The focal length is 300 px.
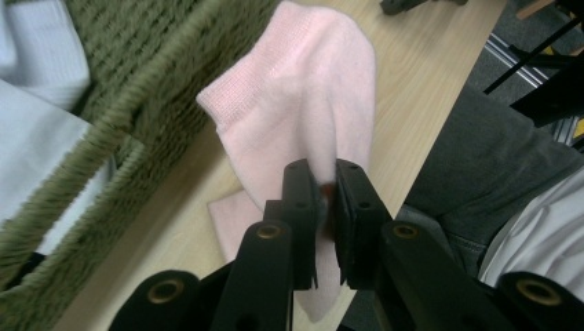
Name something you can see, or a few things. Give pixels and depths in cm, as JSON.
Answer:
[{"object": "pink sock", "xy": [310, 116], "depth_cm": 11.8}, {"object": "green woven basket", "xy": [130, 116], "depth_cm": 11.6}]

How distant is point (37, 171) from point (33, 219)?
0.107 m

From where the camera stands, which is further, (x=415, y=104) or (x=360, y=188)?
(x=415, y=104)

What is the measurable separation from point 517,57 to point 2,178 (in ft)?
5.195

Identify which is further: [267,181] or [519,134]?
[519,134]

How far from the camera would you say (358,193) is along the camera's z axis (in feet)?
0.281

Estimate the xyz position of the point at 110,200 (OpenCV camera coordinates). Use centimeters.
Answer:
(-9.4, 1.8, 15.4)

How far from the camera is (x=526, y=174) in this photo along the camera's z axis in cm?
36.3

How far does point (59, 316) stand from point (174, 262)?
74 mm

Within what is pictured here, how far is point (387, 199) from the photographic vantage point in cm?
26.8

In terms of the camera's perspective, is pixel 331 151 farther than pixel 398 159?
No

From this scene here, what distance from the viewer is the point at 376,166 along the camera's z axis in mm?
269

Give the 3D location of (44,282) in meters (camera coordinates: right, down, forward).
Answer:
(-0.119, 0.056, 0.142)

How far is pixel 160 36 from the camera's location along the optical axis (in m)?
0.232

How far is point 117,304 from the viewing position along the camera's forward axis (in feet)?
0.675

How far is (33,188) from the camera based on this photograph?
7.14 inches

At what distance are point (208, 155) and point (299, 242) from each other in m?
0.170

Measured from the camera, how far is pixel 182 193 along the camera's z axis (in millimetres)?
225
